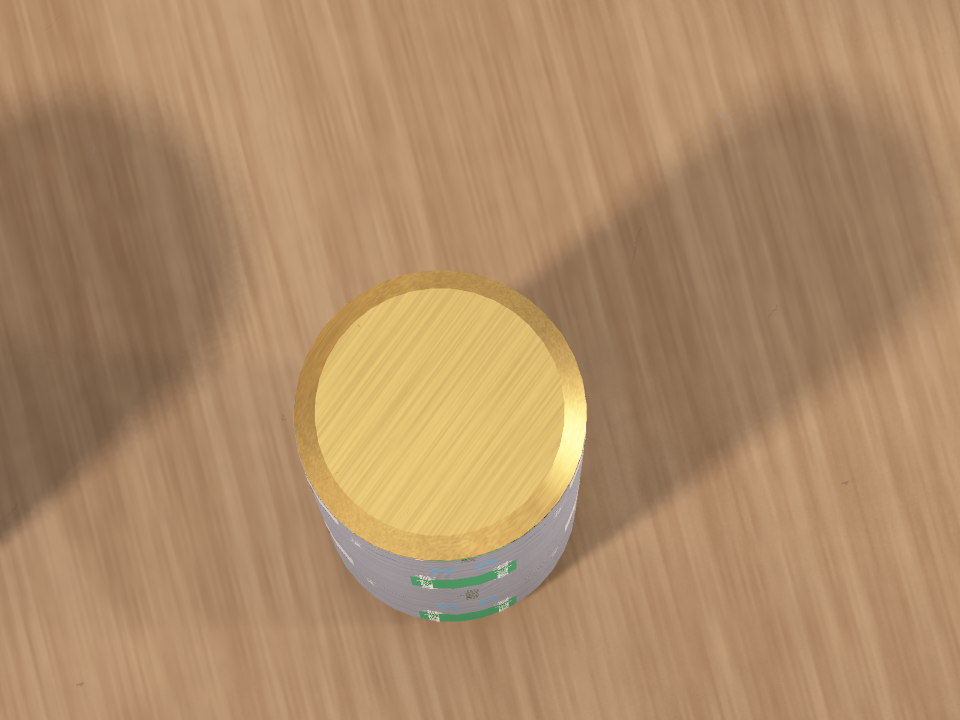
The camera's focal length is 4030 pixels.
> Give the depth of the can at pixel <443, 442> relative to the camera. No need to be exact.
The depth is 0.72 m.
> If I'm looking through this camera, how far away is the spot at pixel <518, 454>? No need to be exact.
It's roughly 0.72 m from the lens.
> Of the two, the spot at pixel <332, 679> and the spot at pixel <494, 515>, which one is farther back?
That's the spot at pixel <332, 679>.
> What is the distance between the camera and the spot at pixel <472, 87>? No need to be exact.
Looks like 0.87 m.
